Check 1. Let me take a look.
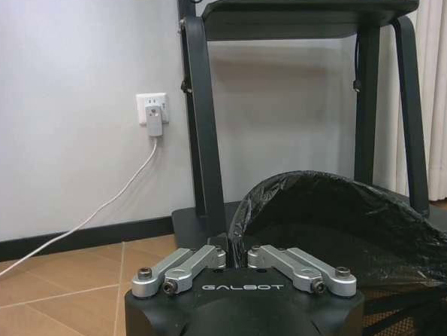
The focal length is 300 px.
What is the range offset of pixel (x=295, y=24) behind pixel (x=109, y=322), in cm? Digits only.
14.3
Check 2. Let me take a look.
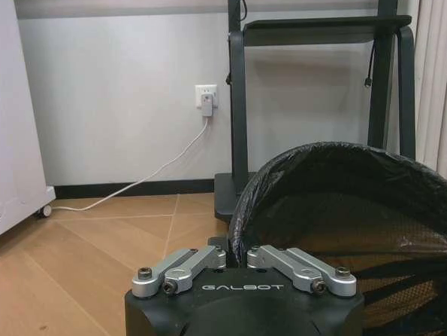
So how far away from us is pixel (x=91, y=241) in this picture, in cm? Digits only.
82.4
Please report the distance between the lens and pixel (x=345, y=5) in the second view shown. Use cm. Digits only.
111.5
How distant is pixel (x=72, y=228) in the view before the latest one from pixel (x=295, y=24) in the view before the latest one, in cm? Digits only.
81.2
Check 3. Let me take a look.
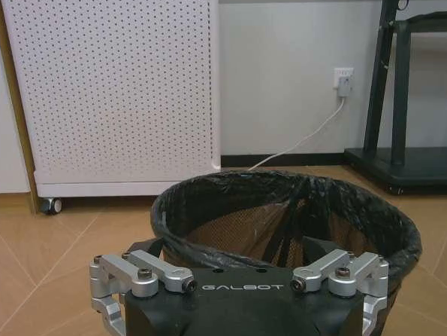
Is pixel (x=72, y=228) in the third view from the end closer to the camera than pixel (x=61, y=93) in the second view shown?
Yes.
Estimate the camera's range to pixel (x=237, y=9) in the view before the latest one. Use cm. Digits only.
97.8
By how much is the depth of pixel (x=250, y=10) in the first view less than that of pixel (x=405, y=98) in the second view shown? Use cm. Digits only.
32.1
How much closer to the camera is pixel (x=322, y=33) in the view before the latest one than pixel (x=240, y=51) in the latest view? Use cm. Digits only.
32.2
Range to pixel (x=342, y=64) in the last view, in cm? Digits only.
127.7
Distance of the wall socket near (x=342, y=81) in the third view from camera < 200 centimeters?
Yes.
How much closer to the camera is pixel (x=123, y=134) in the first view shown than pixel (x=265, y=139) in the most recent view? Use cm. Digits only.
51.6
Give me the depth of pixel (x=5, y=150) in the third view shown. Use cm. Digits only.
82.4
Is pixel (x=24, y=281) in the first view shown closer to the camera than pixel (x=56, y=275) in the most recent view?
No.
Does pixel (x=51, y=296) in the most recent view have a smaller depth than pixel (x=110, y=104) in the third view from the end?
Yes.
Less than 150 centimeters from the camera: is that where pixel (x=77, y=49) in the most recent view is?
Yes.
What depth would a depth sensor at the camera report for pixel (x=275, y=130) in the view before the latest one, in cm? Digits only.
120.4
